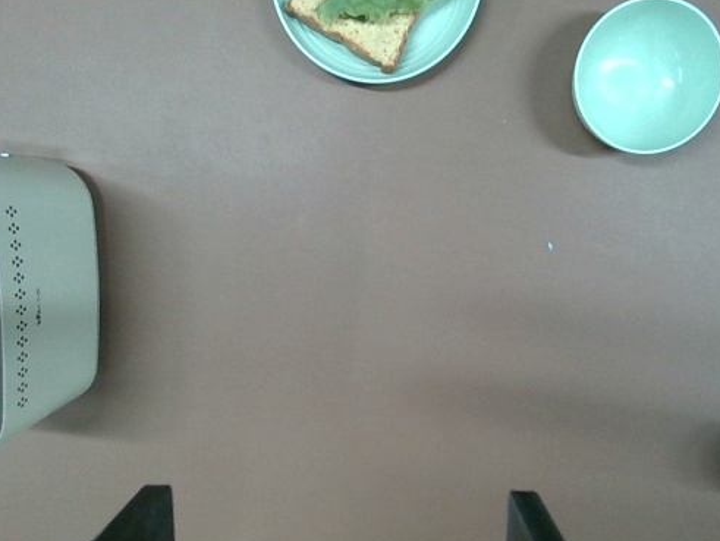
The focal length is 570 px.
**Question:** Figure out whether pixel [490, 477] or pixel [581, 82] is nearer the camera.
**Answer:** pixel [581, 82]

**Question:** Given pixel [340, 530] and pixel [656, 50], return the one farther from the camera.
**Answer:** pixel [340, 530]

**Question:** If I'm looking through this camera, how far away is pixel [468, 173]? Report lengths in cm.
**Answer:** 57.9 cm

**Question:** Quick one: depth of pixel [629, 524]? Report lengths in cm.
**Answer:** 60.9 cm

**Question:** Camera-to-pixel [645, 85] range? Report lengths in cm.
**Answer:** 54.7 cm

